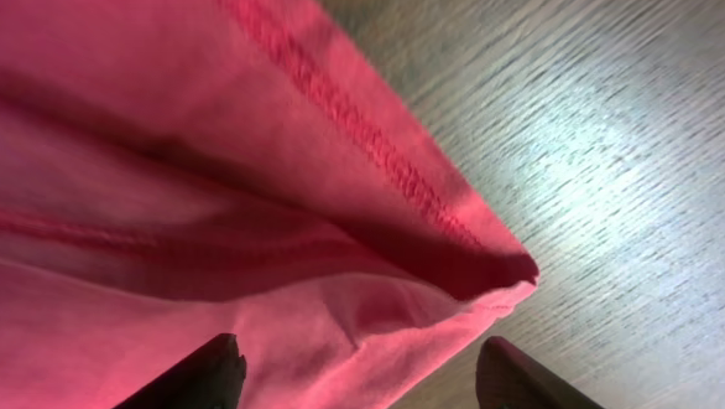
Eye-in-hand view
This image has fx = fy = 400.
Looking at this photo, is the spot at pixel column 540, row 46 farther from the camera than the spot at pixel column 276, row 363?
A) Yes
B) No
B
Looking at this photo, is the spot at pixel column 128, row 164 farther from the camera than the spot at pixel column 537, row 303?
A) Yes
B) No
B
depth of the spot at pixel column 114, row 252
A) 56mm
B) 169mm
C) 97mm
C
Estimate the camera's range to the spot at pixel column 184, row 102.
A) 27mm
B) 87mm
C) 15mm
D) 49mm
B
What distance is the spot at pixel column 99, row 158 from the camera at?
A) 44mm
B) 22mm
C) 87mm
C
